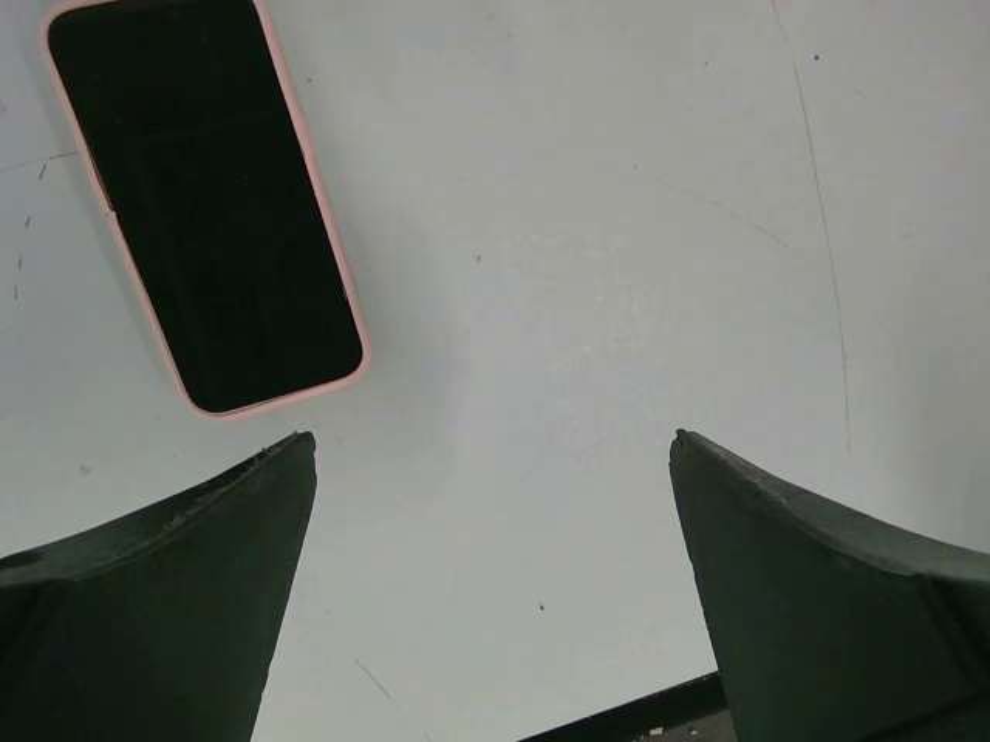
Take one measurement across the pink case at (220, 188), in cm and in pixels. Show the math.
True size ~ 7.4 cm
Edges: (115, 224), (311, 158)
Size in pixels = sqrt((311 - 115)**2 + (224 - 158)**2) = 207 px
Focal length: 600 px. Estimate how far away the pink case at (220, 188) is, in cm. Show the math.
Depth = focal length * true size / size in pixels = 600 * 7.4 / 207 = 21.4 cm
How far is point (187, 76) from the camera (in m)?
0.210
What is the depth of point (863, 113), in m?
0.261
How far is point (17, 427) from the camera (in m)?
0.231
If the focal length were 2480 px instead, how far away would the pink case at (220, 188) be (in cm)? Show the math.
Depth = focal length * true size / size in pixels = 2480 * 7.4 / 207 = 88.7 cm
